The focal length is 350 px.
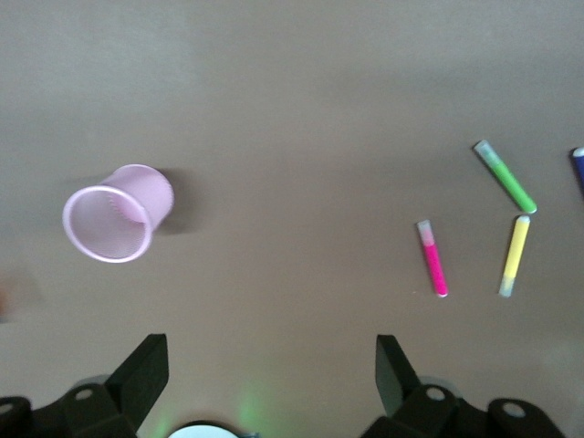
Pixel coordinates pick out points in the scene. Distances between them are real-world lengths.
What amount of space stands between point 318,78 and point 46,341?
22.60 inches

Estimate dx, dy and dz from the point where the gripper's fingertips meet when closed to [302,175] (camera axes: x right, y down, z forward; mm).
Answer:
(20, -123, 294)

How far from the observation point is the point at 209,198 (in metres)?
0.47

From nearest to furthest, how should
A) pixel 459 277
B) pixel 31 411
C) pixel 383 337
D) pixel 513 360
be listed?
pixel 31 411 → pixel 383 337 → pixel 459 277 → pixel 513 360

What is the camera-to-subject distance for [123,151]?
1.438 ft

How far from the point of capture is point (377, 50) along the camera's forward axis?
40.0cm

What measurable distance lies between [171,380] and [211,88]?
482 millimetres

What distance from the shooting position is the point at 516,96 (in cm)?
42.7

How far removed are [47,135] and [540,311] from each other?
75.4 centimetres

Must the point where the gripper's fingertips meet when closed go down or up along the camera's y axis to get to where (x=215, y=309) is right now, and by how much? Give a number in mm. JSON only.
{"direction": "down", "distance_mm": 71}

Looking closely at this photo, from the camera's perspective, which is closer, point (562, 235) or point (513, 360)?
point (562, 235)

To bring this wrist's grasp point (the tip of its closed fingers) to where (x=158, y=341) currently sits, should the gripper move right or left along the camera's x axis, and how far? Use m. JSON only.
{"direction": "left", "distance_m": 0.045}

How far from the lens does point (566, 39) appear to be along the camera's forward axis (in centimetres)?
40.3

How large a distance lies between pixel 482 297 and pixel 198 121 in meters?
0.49

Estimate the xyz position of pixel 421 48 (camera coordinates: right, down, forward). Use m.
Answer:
(0.144, -0.199, 0.401)

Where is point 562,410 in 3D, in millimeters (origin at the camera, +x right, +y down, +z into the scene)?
(505, 353, 663)

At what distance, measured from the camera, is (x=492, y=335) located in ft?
1.91

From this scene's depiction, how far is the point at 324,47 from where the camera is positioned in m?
0.40

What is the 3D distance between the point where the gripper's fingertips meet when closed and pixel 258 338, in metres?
0.42

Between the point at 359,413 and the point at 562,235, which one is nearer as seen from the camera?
the point at 562,235

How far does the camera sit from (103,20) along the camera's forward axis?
0.38 meters

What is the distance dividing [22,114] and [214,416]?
22.04 inches

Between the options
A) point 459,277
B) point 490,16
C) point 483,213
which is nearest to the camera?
point 490,16

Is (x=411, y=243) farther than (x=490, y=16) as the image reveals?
Yes

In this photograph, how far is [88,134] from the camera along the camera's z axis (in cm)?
42.9

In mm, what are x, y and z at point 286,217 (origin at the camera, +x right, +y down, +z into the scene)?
(-12, -7, 482)

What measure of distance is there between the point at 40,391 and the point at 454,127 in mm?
772
